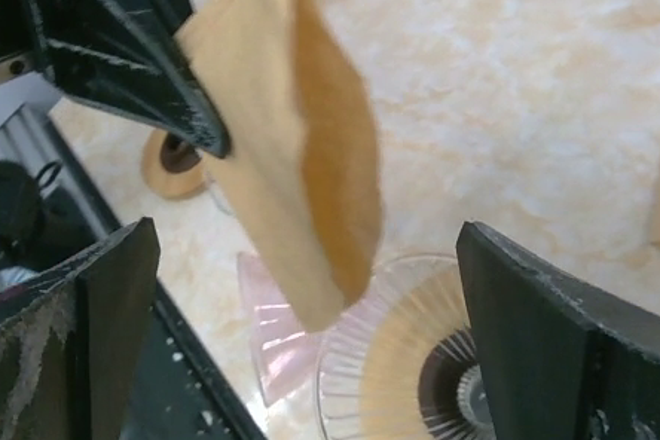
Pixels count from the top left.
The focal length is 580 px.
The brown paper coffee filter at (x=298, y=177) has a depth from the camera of 0.16 meters.
